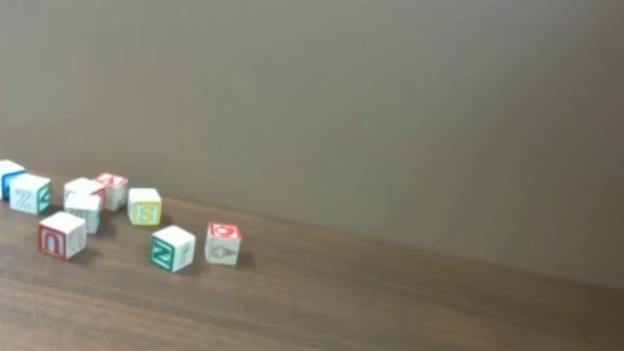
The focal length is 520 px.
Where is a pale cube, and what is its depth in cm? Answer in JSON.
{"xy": [63, 227], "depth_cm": 45.4}
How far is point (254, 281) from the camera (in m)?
0.489
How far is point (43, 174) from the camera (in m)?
0.618
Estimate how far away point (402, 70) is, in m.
0.550
